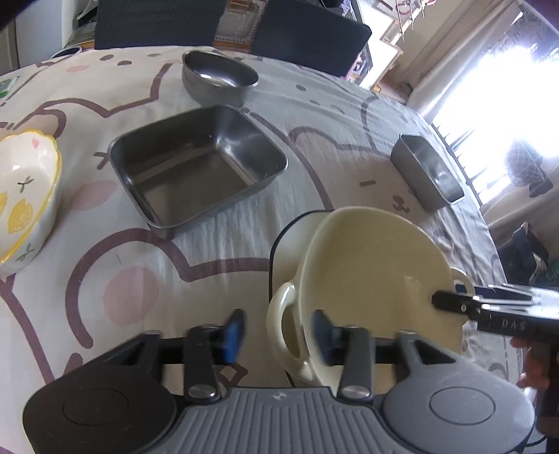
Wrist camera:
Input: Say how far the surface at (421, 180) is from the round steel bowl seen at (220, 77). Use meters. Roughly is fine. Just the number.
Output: 0.33
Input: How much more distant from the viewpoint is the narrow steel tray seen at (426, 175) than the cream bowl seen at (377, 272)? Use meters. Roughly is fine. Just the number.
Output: 0.11
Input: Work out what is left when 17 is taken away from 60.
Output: It is 43.
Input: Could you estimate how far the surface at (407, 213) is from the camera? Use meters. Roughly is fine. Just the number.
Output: 0.33
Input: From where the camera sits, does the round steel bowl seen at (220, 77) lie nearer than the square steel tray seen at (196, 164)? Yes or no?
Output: no
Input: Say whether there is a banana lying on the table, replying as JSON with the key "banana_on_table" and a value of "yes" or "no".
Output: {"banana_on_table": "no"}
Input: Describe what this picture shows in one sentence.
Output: A black gripper is in front of a cream oval dish with handles on a patterned tablecloth, with several metal containers and a patterned bowl around it.
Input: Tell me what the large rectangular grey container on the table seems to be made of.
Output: It seems to be made of metal, probably stainless steel.
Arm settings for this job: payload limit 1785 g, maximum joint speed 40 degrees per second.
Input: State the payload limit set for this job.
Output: The payload limit is 1785 g.
